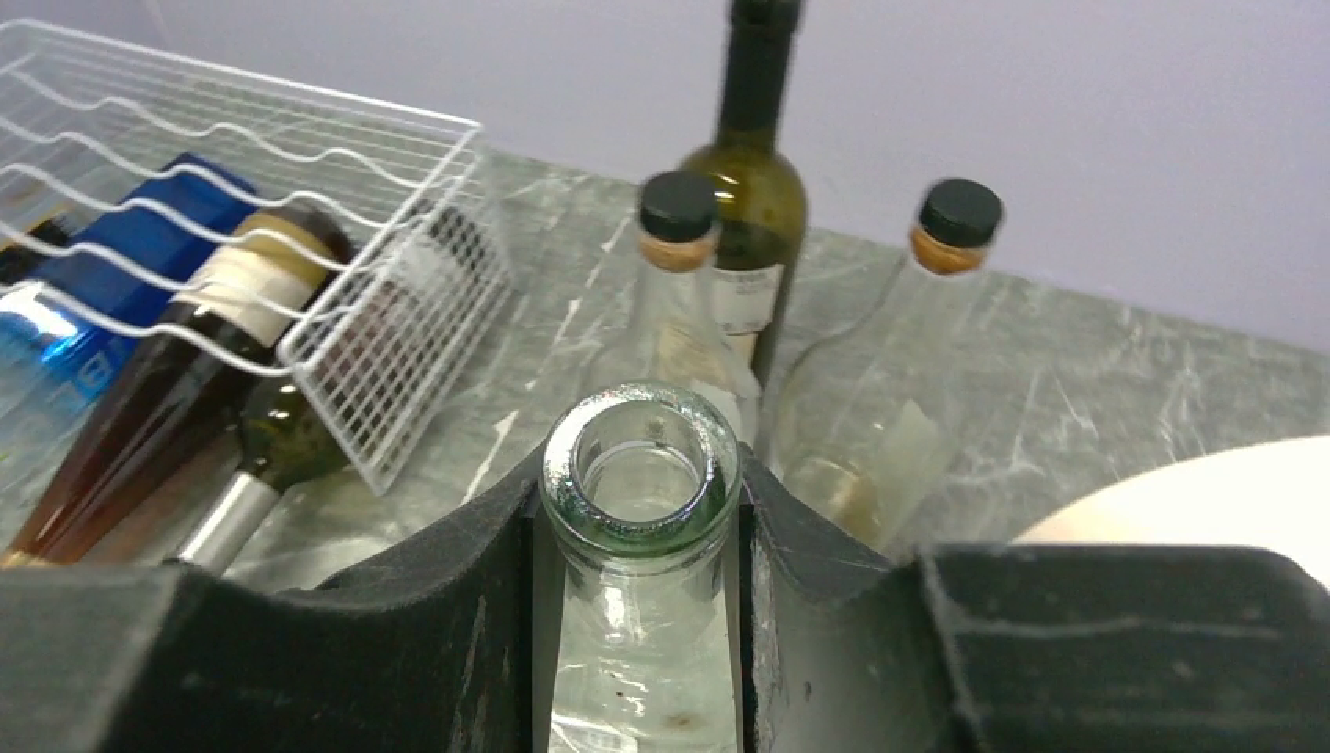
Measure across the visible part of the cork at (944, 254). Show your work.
Actual span ≈ 2.6 cm
Edge pixels: (912, 245), (981, 265)
Span in the image = √((981 - 912)² + (265 - 245)²) = 72 px
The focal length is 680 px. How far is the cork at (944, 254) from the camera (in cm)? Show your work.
Distance from the camera = focal length · actual span / span in the image = 680 · 2.6 / 72 = 24.6 cm
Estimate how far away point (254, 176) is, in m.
0.525
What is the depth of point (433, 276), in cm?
45.9
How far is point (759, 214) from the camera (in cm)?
31.7
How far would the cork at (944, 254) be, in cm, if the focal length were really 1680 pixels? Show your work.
Distance from the camera = focal length · actual span / span in the image = 1680 · 2.6 / 72 = 60.7 cm
